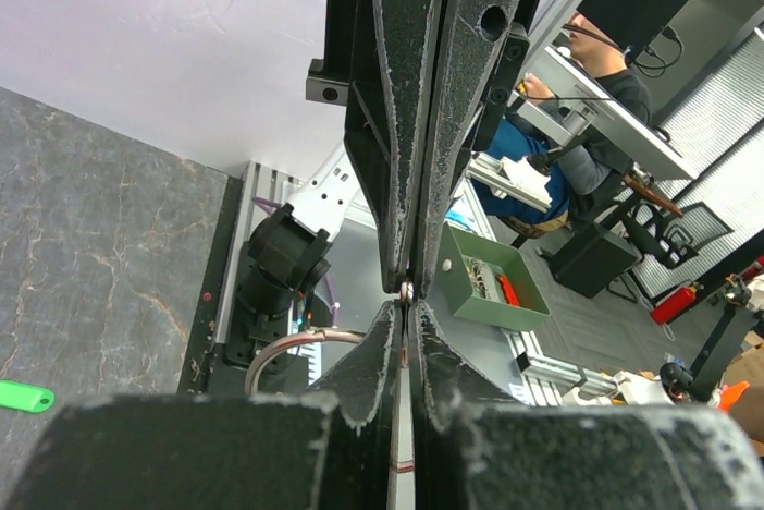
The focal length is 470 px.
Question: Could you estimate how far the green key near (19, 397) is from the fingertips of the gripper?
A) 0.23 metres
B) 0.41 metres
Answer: B)

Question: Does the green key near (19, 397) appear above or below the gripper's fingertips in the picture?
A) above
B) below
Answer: B)

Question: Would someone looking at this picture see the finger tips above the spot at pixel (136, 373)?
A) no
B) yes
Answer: B)

